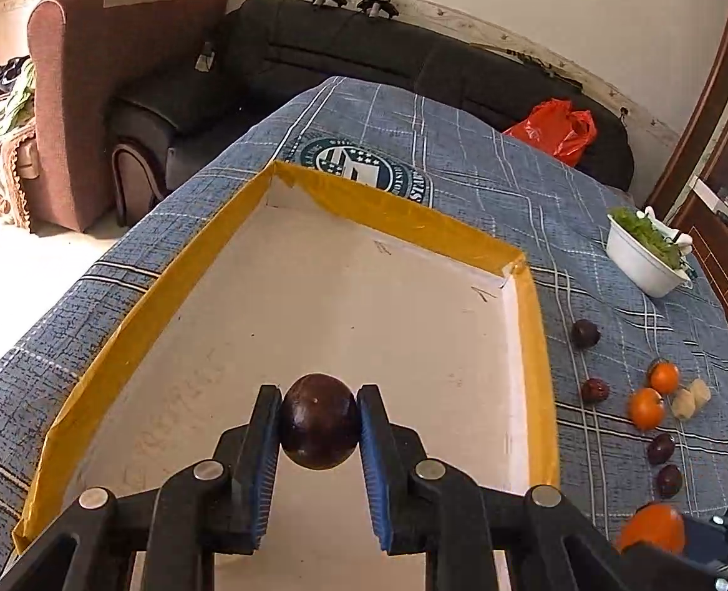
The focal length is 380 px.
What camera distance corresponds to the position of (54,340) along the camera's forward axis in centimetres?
16.6

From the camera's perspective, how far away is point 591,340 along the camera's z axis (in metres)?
0.303

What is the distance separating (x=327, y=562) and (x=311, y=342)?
12.9 cm

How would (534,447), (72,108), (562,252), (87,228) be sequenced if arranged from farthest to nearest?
(87,228) > (72,108) > (562,252) > (534,447)

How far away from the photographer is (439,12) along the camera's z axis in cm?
130.9

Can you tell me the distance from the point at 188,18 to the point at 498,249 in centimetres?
153.8

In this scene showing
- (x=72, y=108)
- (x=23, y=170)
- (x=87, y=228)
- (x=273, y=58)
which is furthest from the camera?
(x=273, y=58)

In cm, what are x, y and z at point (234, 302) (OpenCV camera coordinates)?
(-8.0, 0.5, 23.1)

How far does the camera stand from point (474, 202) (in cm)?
42.7

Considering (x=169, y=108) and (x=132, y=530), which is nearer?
(x=132, y=530)

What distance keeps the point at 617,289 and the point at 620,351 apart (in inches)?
3.94

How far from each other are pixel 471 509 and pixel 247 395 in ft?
0.498

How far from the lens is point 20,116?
94.4 centimetres

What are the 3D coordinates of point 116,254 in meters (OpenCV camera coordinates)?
(-0.173, -0.030, 0.229)

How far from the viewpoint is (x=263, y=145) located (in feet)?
1.250

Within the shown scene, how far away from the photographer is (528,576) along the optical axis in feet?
0.178

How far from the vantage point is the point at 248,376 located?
201 mm

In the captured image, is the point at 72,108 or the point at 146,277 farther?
the point at 72,108

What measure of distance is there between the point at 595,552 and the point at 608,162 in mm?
1774

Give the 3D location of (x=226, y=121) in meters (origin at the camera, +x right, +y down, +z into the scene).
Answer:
(-0.483, -0.635, 1.220)

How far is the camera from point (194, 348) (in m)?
0.199

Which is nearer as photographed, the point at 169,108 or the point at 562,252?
the point at 562,252

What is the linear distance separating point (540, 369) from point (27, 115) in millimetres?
1805
